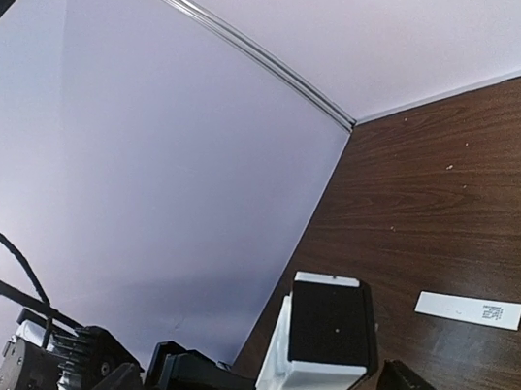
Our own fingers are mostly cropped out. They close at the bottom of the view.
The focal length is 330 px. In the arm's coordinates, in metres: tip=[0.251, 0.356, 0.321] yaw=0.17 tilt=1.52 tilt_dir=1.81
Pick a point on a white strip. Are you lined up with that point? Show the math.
White strip: pixel (500, 314)
Where the gripper would land if lowered vertically: (269, 387)
Gap right in the picture ~ 0.038 m
Gap up in the picture ~ 0.133 m
Picture right, in the arm's axes = (cos(yaw), sin(yaw)) = (cos(0.17), sin(0.17)) = (0.986, 0.169)
Picture up, in the arm's axes = (-sin(yaw), cos(yaw)) = (-0.169, 0.986)
Move = gap right * picture right + gap up * picture up = 0.038 * (0.986, 0.169) + 0.133 * (-0.169, 0.986) = (0.015, 0.138) m
Target = tip + move = (0.251, 0.356) + (0.015, 0.138) = (0.266, 0.494) m
Distance to move = sqrt(0.015**2 + 0.138**2) = 0.139 m
Lined up (within 0.02 m)? 0.139 >= 0.02, so no
